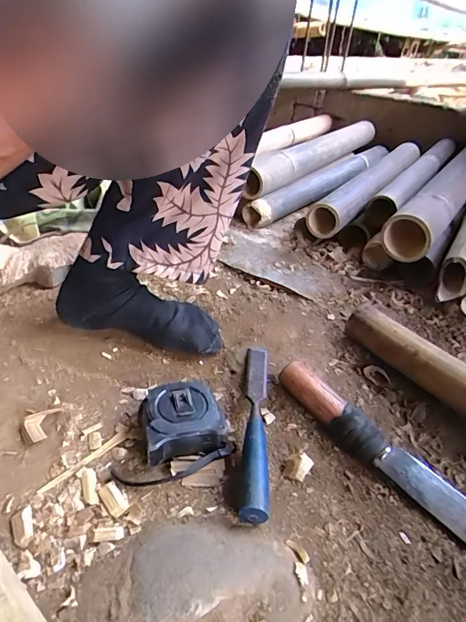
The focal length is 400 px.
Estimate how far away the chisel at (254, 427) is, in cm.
43.4
